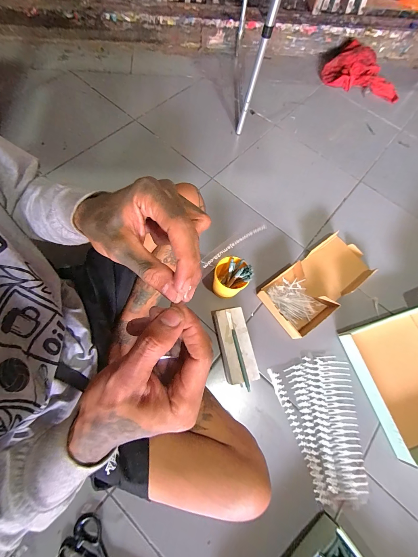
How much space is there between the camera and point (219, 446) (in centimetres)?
45.3

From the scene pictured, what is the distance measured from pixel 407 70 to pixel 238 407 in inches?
67.86

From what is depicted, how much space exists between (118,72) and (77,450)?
1.277 metres

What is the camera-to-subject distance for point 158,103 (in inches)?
36.53

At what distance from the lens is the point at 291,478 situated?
1.897 feet

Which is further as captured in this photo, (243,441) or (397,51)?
(397,51)

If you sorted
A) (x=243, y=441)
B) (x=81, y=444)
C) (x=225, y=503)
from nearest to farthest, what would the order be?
(x=81, y=444) → (x=225, y=503) → (x=243, y=441)

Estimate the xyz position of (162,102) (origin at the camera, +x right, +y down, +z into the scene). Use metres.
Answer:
(-0.193, -0.735, 0.935)

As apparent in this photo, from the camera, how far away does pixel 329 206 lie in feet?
2.692

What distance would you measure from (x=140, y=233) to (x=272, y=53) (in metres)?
1.420

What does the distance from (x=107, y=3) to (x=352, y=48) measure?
104.8cm

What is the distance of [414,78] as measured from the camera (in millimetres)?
1163

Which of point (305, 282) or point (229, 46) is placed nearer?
point (305, 282)

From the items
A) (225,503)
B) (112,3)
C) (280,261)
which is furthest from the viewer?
(112,3)

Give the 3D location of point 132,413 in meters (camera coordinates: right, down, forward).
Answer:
(-0.055, 0.094, 0.172)

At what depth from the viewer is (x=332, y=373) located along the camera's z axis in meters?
0.659

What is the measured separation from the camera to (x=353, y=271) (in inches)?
29.48

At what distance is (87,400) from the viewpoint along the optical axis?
0.177 m

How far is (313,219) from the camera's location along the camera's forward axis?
0.799 m

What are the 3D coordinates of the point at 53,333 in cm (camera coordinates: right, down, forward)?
(-23.7, 8.0, 35.8)

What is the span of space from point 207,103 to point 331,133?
52.7cm

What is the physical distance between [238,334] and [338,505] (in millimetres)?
413

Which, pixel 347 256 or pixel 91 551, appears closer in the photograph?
pixel 91 551
